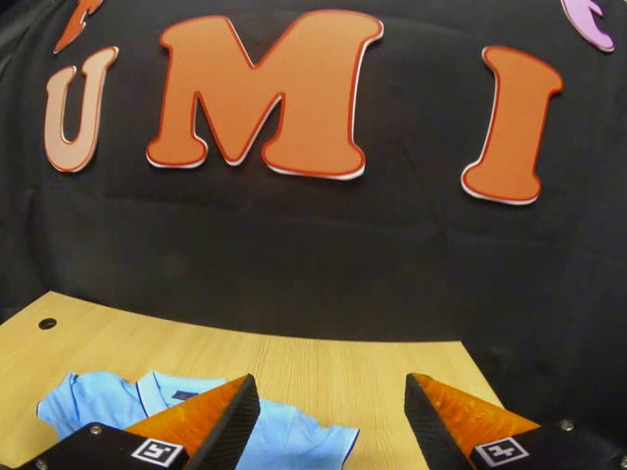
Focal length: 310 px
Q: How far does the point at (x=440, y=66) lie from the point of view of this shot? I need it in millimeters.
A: 361
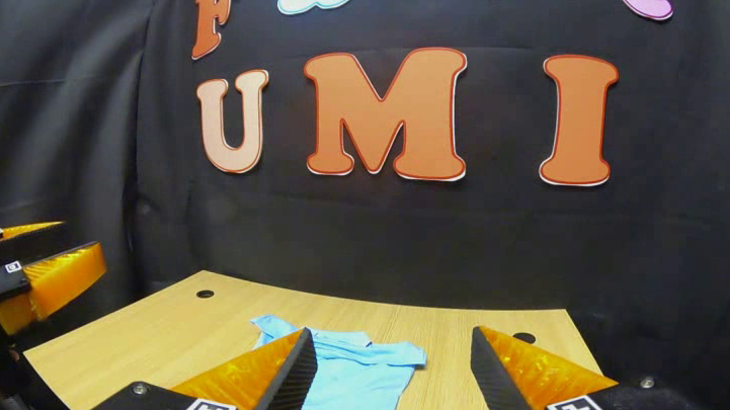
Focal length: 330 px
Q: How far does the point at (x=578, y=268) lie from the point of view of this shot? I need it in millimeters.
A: 600
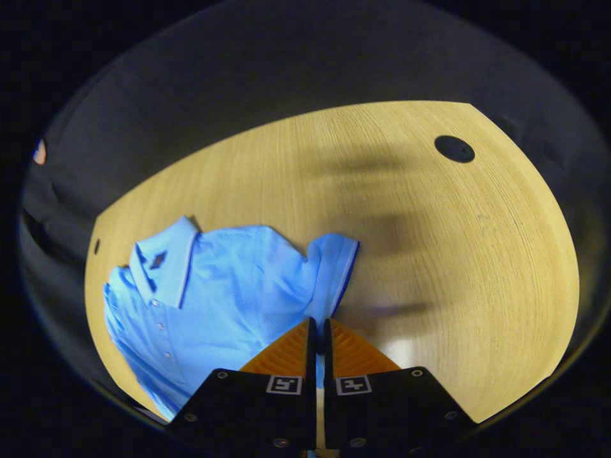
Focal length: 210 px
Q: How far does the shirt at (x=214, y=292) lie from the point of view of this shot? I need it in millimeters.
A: 176
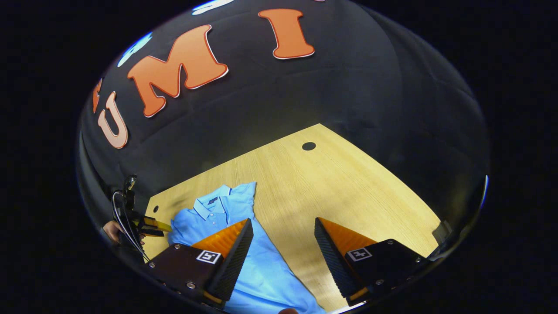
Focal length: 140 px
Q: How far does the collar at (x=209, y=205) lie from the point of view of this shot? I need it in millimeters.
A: 388
